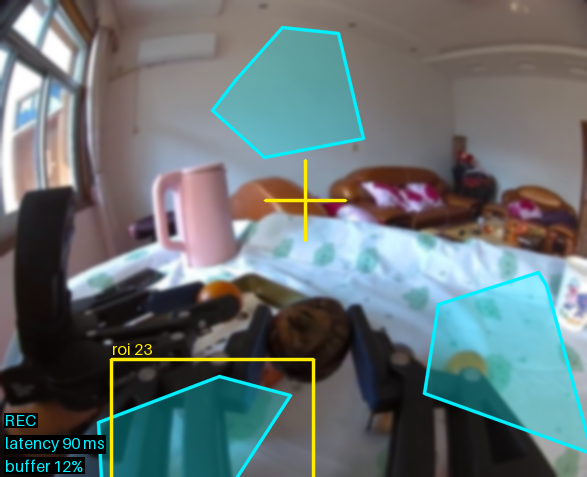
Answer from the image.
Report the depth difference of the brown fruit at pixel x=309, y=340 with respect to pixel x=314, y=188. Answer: Roughly -9.1 feet
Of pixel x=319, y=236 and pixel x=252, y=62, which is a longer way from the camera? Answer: Pixel x=252, y=62
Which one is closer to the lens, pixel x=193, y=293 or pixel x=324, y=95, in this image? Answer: Pixel x=193, y=293
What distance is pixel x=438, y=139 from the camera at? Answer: Roughly 11.5 feet
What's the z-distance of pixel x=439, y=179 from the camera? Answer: Roughly 10.9 feet
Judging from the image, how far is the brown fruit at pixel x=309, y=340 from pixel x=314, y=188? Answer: Roughly 9.3 feet
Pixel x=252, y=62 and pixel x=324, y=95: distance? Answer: Roughly 3.1 feet
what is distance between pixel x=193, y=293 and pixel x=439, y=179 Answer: Roughly 13.3 feet
